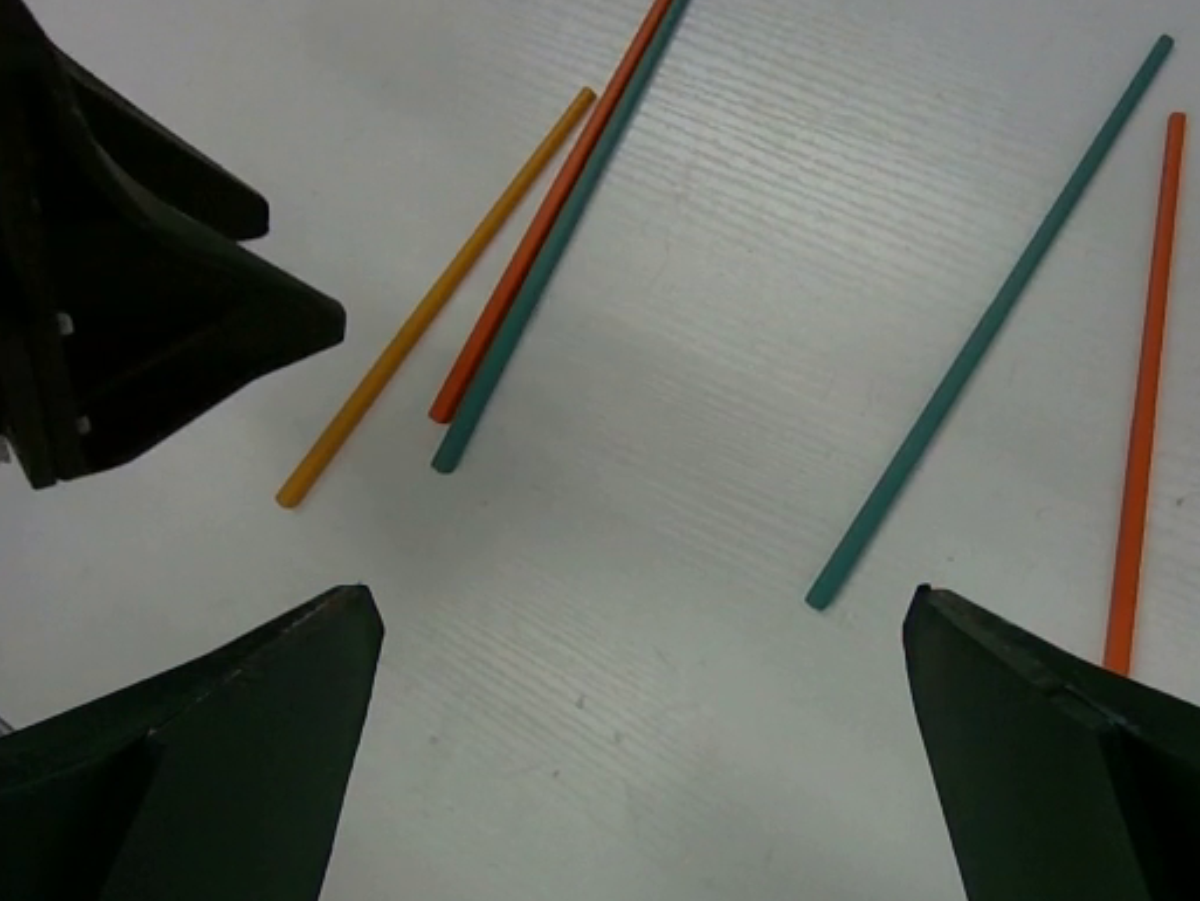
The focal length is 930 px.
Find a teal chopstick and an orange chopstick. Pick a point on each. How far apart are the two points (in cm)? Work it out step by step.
Teal chopstick: at (880, 504), depth ≈ 27.6 cm
Orange chopstick: at (473, 352), depth ≈ 31.9 cm
Offset in the image plane ≈ 13.9 cm
Depth offset = 31.9 - 27.6 = 4.3 cm
Straight-line distance = sqrt(offset in the image plane^2 + depth offset^2) = sqrt(13.9^2 + 4.3^2) = 14.5 cm
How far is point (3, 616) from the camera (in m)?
0.402
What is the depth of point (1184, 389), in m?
0.251
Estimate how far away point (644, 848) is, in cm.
30.3
